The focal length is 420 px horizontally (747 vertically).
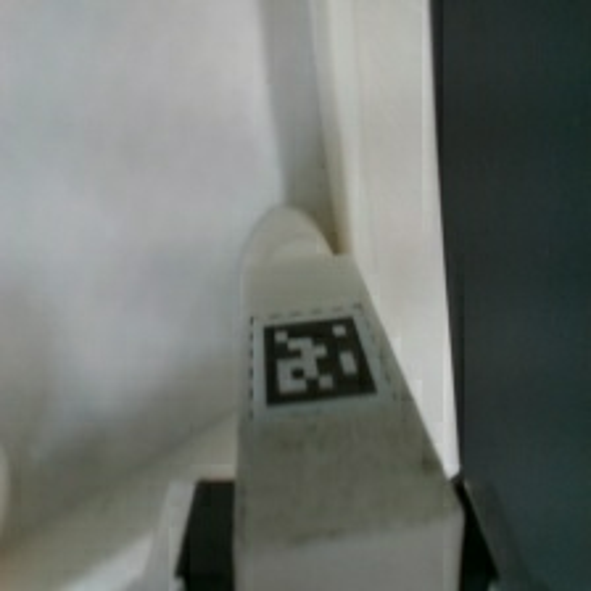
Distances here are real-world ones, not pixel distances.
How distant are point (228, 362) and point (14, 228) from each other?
0.228 ft

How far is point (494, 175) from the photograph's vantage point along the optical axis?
156 millimetres

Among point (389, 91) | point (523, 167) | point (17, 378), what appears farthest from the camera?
point (523, 167)

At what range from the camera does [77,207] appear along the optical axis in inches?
5.10

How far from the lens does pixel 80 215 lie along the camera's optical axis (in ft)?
0.427

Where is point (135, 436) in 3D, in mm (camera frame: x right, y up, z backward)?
(-57, -29, -146)

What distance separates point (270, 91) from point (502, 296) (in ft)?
0.338

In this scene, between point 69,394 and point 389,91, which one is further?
point 69,394

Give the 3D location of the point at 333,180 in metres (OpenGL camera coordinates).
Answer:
(0.011, 0.019, -0.130)

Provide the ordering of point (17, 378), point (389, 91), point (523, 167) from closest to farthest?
point (389, 91) < point (17, 378) < point (523, 167)

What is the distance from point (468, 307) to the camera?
0.164 metres

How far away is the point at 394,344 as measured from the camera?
130 millimetres

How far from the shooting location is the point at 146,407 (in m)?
0.145

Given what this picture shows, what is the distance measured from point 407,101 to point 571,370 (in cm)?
11.7

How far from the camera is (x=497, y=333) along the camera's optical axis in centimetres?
16.9

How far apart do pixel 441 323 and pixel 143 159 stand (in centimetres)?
9.8

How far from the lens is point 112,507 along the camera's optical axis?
139mm

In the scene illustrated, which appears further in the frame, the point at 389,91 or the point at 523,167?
the point at 523,167

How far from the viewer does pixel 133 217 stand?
0.133m

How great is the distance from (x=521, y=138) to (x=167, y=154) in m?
0.126

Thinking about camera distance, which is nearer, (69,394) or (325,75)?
(325,75)

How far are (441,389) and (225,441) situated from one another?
0.073 m

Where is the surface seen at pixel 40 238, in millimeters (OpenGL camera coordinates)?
(-80, 9, -129)
